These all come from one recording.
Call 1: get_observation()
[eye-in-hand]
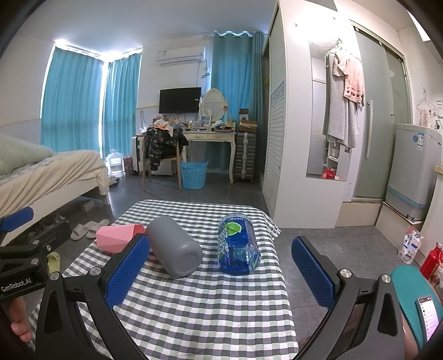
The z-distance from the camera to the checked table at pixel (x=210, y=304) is 0.198 meters.
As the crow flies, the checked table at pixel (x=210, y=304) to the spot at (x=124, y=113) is 3.565 meters.
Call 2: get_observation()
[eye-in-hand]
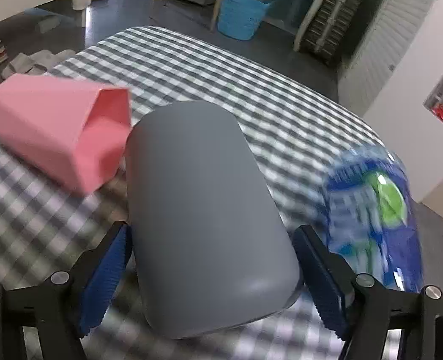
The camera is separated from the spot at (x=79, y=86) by 0.117 meters.
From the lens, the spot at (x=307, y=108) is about 0.288 meters away.
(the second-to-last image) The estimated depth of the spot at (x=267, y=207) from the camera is 1.684 meters.
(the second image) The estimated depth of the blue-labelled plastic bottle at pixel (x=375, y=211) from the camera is 0.129 meters.
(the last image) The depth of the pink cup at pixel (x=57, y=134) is 0.107 meters.
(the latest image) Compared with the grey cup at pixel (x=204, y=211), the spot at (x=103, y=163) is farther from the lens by 0.059 meters.
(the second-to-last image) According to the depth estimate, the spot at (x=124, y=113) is 2.763 meters from the camera.
